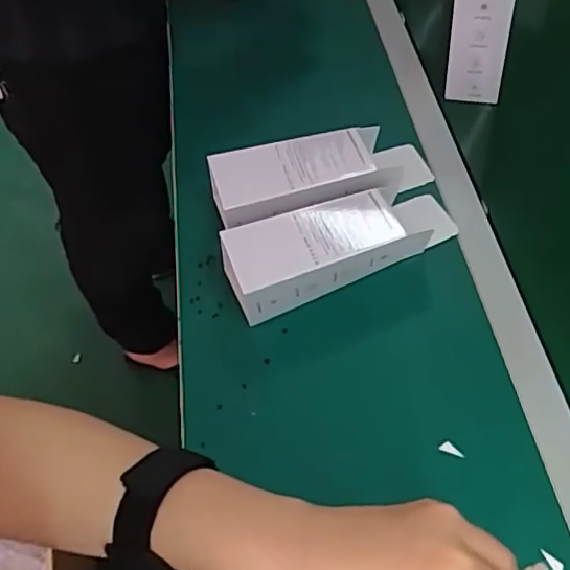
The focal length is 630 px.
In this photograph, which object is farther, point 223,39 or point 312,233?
point 223,39

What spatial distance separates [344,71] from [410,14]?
0.324 meters

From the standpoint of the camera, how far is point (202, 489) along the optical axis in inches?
13.34

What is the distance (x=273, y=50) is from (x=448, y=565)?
2.637ft

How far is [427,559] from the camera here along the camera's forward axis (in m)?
0.278

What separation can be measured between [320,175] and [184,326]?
0.663 feet

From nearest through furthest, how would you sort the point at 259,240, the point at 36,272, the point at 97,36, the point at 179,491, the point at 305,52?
the point at 179,491
the point at 259,240
the point at 97,36
the point at 305,52
the point at 36,272

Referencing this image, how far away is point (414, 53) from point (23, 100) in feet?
1.742

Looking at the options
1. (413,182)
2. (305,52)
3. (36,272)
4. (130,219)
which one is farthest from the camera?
(36,272)

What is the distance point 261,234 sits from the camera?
0.598 meters

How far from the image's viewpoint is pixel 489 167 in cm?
96.2

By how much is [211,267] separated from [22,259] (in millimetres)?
1603

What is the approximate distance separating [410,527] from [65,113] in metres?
0.739

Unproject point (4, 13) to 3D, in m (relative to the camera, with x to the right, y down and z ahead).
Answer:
(-0.324, -0.324, 0.795)

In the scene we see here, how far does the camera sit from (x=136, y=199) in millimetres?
959

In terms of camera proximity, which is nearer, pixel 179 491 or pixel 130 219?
pixel 179 491

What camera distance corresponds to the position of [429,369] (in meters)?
0.614

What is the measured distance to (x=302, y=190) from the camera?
0.640m

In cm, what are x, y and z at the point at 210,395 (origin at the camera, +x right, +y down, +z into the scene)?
(-6.2, 9.7, 60.0)

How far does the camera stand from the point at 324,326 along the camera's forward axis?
2.062 feet

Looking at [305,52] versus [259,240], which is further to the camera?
[305,52]

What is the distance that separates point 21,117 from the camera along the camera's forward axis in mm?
872

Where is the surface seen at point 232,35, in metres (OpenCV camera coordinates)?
(-0.074, -0.372, 0.939)
